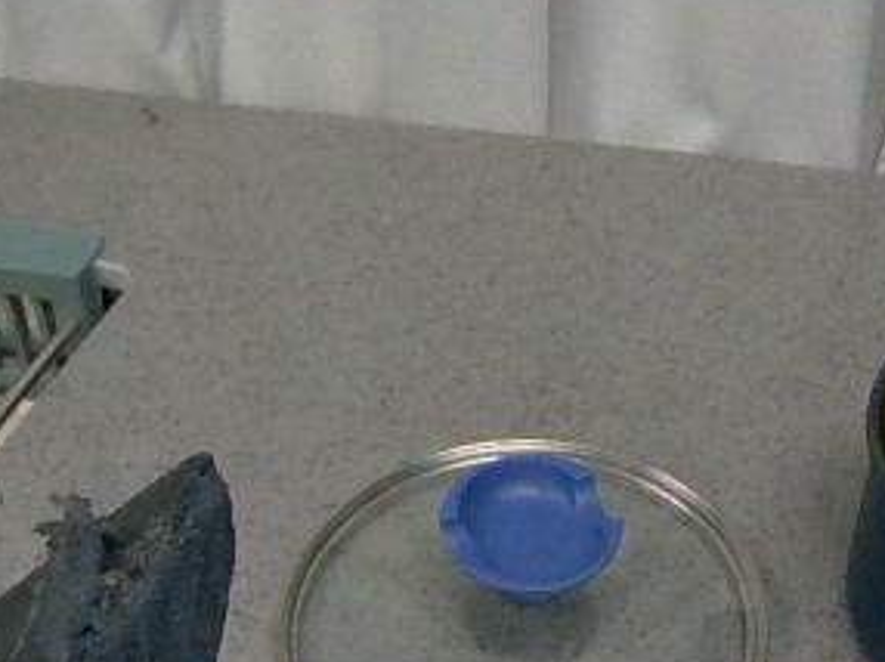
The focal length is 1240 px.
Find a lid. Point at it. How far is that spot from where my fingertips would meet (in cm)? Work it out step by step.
Where the fingertips would meet: pixel (748, 501), depth ~ 10.2 cm
Lid: pixel (524, 635), depth ~ 43.2 cm
Forward = object depth - fingertip depth = 43.2 - 10.2 = 33.0 cm
Right of the fingertips ~ -4.5 cm
Down from the fingertips ~ 10.7 cm
Total distance = sqrt(forward**2 + right**2 + down**2) = sqrt(33.0**2 + (-4.5)**2 + 10.7**2) = 35.0 cm
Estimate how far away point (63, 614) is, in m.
0.08
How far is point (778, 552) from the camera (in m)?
0.47
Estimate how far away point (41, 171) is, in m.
0.68
